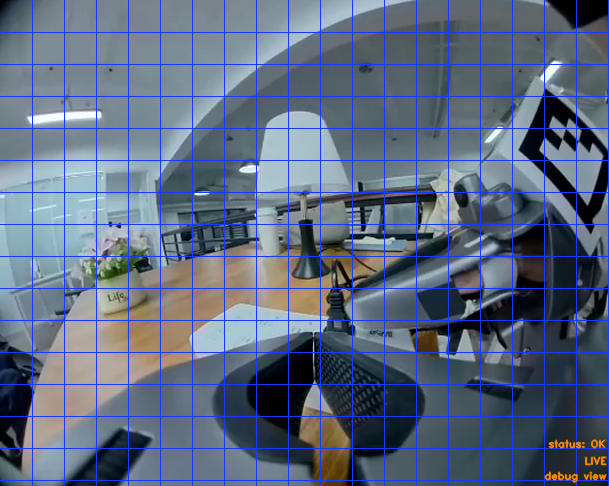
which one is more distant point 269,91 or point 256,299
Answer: point 269,91
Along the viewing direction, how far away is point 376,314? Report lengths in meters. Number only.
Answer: 0.09
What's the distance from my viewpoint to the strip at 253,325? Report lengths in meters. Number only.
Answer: 0.18
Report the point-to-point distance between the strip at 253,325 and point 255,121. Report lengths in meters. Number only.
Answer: 4.09
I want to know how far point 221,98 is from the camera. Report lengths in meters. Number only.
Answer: 1.32
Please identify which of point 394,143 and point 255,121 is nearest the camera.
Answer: point 255,121
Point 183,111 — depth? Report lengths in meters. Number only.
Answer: 1.90
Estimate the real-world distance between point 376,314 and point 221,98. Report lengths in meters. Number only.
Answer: 2.08
